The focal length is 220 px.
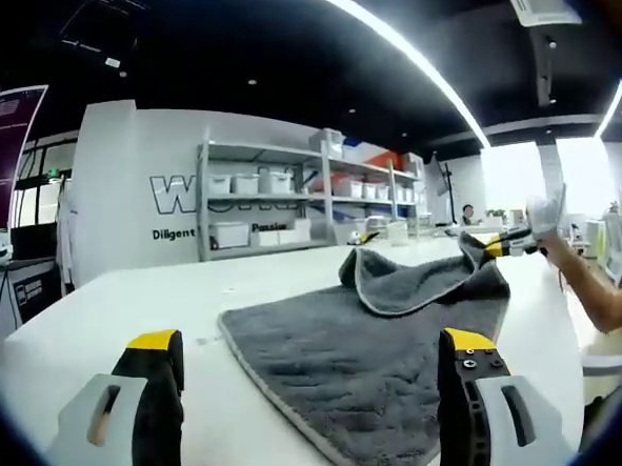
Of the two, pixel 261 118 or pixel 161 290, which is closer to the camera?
pixel 161 290

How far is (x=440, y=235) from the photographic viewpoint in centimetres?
152.5

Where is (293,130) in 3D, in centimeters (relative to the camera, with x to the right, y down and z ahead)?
(-28.2, -162.2, 328.1)

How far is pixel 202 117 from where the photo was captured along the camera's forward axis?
96.40 inches

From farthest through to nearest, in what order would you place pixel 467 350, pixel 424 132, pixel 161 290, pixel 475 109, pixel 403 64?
pixel 424 132 → pixel 475 109 → pixel 403 64 → pixel 161 290 → pixel 467 350

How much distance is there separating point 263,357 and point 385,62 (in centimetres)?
296.0

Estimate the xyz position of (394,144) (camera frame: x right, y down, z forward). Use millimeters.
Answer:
(1848, -1966, 4443)

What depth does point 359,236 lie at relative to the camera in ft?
4.388

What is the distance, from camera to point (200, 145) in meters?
2.418

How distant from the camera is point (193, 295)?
1.373 feet

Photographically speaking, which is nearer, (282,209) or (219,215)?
(219,215)

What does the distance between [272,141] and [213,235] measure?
1.638 meters

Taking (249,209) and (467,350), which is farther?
(249,209)

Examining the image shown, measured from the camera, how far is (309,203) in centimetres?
333.4

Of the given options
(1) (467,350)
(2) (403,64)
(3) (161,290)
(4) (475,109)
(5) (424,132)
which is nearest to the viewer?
(1) (467,350)

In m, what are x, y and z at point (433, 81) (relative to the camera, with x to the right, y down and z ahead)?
(1.520, -1.888, 1.983)

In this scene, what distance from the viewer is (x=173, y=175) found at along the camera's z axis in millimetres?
2263

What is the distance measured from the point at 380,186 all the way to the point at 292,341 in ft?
12.000

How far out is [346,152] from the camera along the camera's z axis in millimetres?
3164

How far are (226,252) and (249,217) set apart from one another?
814mm

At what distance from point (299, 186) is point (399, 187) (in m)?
2.020

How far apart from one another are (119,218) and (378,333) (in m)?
2.785

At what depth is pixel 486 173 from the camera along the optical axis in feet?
14.035
